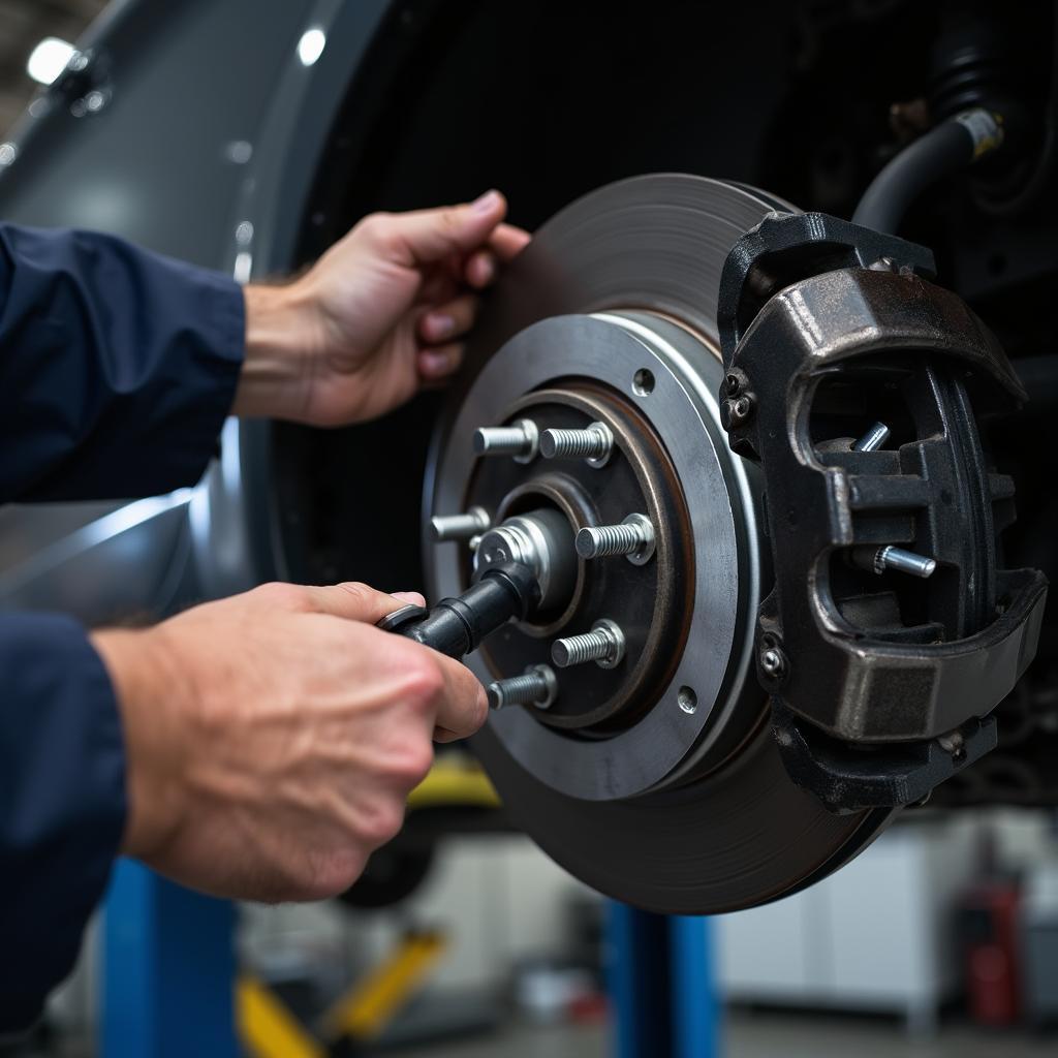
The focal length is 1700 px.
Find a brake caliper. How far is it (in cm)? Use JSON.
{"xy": [872, 505], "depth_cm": 65.5}
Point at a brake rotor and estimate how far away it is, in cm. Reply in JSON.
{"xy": [684, 615], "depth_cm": 74.9}
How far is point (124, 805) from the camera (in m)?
0.60
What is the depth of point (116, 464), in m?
0.96
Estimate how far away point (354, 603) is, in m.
0.70
